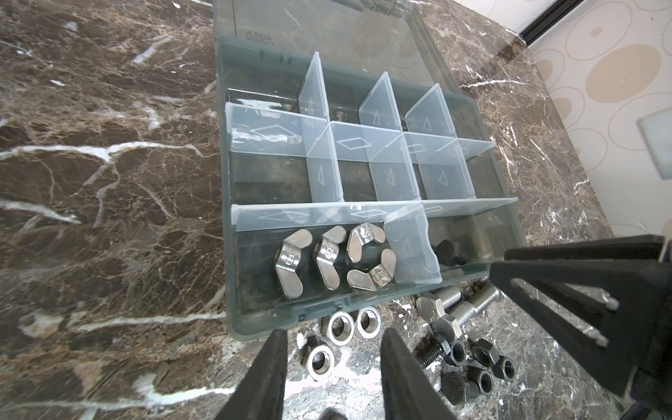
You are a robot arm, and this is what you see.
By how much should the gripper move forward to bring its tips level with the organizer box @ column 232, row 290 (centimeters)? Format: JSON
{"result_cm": 3.8}
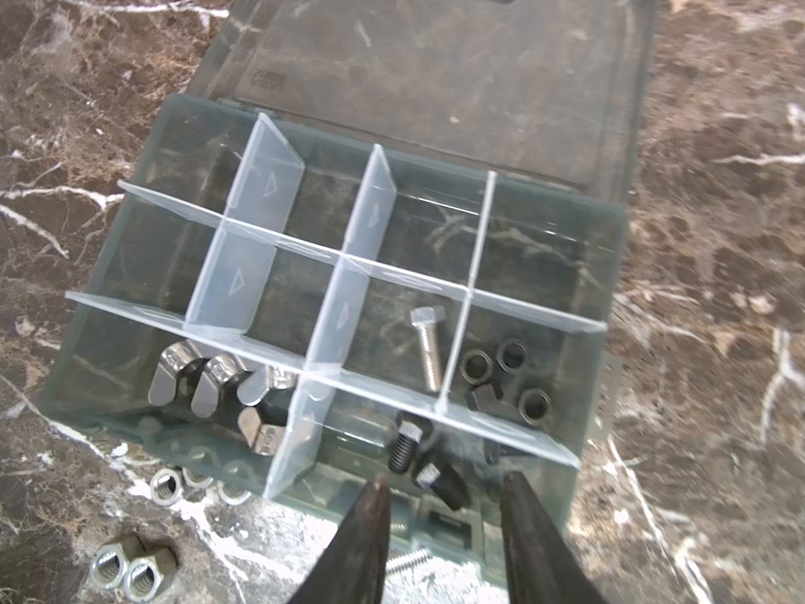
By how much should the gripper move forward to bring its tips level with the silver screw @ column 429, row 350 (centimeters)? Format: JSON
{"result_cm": 11.8}
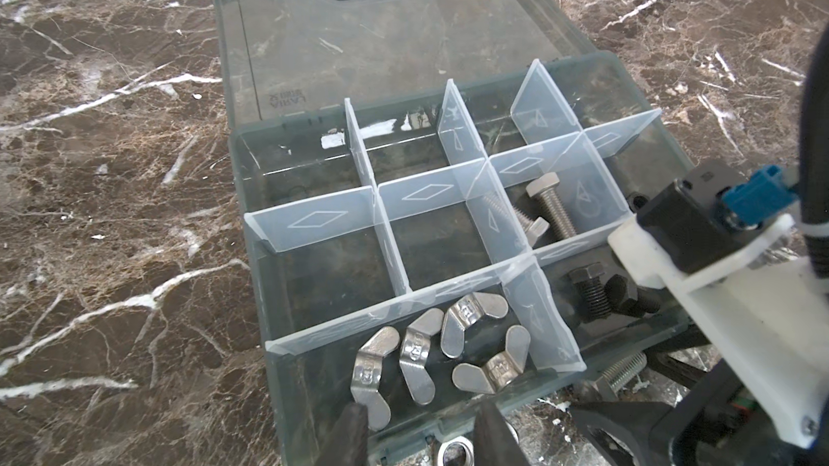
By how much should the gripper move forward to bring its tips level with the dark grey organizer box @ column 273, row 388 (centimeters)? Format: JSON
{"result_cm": 5.5}
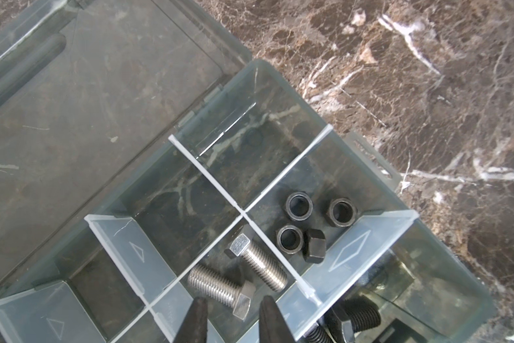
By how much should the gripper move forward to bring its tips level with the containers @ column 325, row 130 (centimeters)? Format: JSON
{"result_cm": 7.0}
